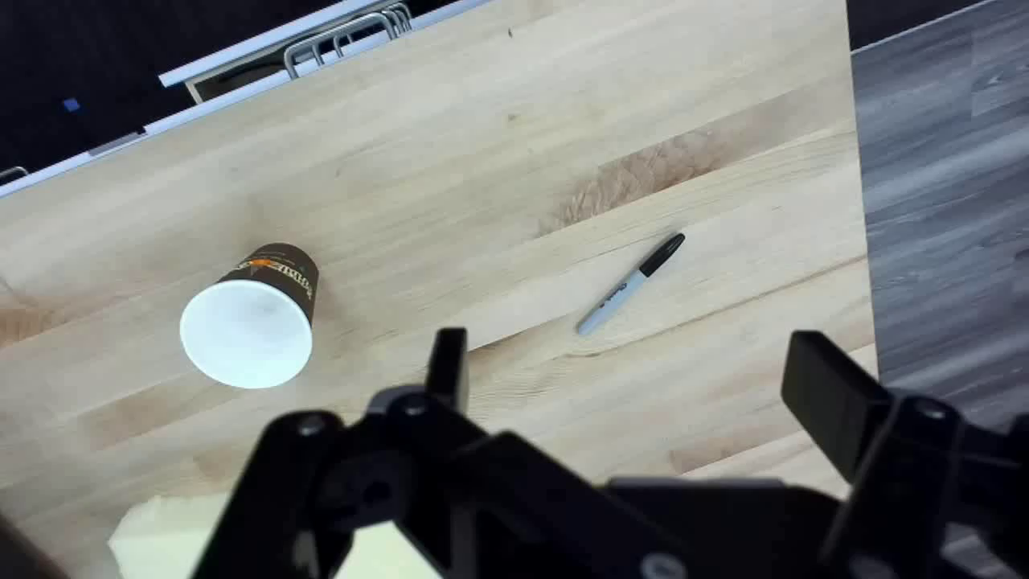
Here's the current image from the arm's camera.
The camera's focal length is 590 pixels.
Pushing the cup seen at (244, 324) away from the pen seen at (630, 284): left or right, camera view?
Left.

If this image were rotated 180 degrees, on which side of the cup seen at (244, 324) would the pen seen at (630, 284) be, right or left?
Left.

Suppose a robot drags the black cap seen at (670, 246) a little to the right. Relative to the image, is that away from the centre or toward the centre?
Away from the centre.

In which direction, left or right, would the black cap seen at (670, 246) travel across the frame if it were brought toward the middle?
Left.

